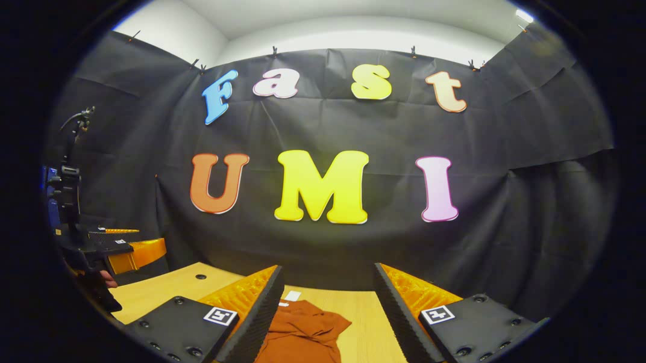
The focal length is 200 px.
What is the depth value of point (x=269, y=162), in inches?
=> Approx. 31.4 inches.
Tell me how far into the scene point (x=184, y=236) sits, measured from the camera. (Unit: inches)
=> Approx. 29.5 inches.
Between point (x=473, y=174) and point (x=269, y=162), what's the distance, in inches?
=> Approx. 36.1 inches.
Hey, which is nearer the camera, point (x=284, y=251) or point (x=387, y=274)?
=> Point (x=387, y=274).
How much distance separates the camera from point (x=200, y=176), in inches?
=> Approx. 30.5 inches.
How far back from the lens is point (x=473, y=174), in inches?
=> Approx. 26.9 inches.
Depth estimate for point (x=393, y=224), please. (Unit: inches)
=> Approx. 27.2 inches.
Determine the distance from point (x=184, y=236) to point (x=393, y=224). (Unit: inches)
=> Approx. 38.3 inches.
